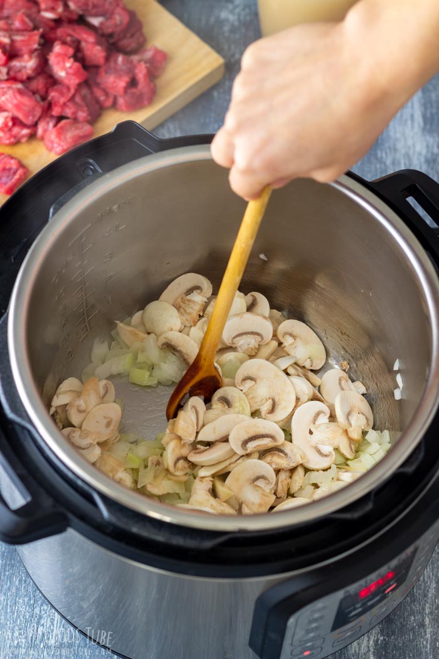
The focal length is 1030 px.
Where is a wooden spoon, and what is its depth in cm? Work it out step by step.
Location: (221, 310)
Edges: (170, 418), (266, 187)
Apparent size = sqrt((266 - 170)**2 + (418 - 187)**2) = 250 px
Actual size ~ 13.9 cm
Distance from the camera = focal length * actual size / apparent size = 1030 * 13.9 / 250 = 57.3 cm
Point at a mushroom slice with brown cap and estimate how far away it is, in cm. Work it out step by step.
Location: (306, 433)
Edges: (305, 403), (317, 469)
Apparent size = sqrt((317 - 305)**2 + (469 - 403)**2) = 67 px
Actual size ~ 3.9 cm
Distance from the camera = focal length * actual size / apparent size = 1030 * 3.9 / 67 = 60.0 cm
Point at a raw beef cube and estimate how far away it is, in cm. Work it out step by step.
Location: (67, 135)
Edges: (44, 144), (92, 127)
Apparent size = sqrt((92 - 44)**2 + (144 - 127)**2) = 51 px
Actual size ~ 3.5 cm
Distance from the camera = focal length * actual size / apparent size = 1030 * 3.5 / 51 = 70.7 cm
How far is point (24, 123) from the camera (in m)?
0.73
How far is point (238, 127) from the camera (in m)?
0.45
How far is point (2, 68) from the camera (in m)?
0.72
